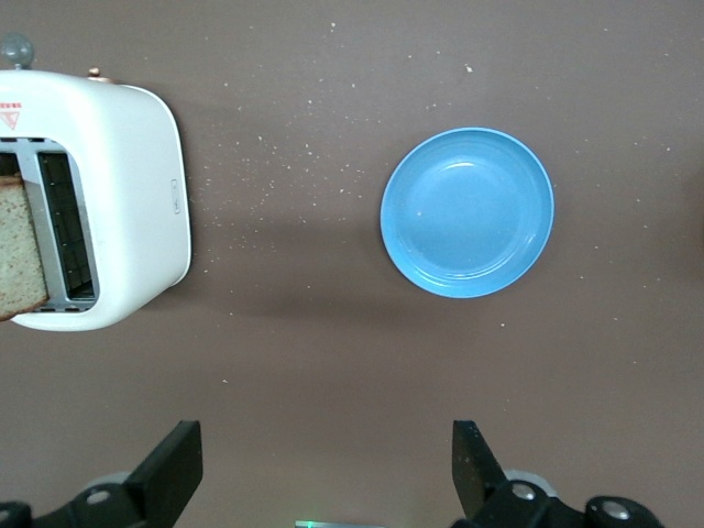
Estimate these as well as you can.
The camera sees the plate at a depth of 502mm.
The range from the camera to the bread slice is 351mm.
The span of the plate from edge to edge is 198mm.
